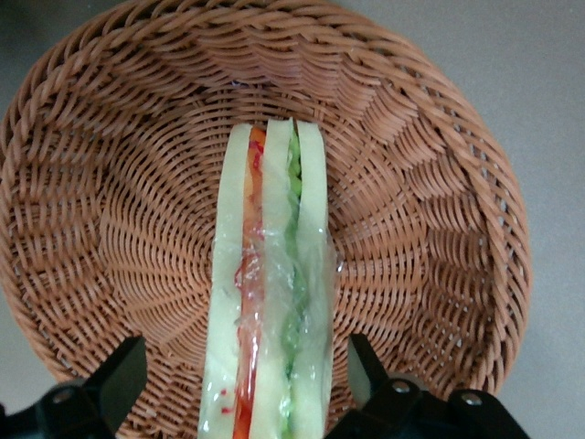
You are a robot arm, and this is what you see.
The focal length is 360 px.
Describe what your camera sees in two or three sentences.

A round, brown woven basket sits on a plain grey surface and holds a sandwich in clear wrapping, with pale bread and red and green layers of filling. The black tips of my gripper reach in from the bottom corners, on either side of the sandwich.

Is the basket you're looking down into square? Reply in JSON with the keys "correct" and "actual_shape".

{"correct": false, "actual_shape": "round"}

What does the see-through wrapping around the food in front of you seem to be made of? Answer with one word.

Plastic

how far apart the spot at pixel <260, 168> and the spot at pixel <536, 369>
Answer in millimeters.

231 millimetres

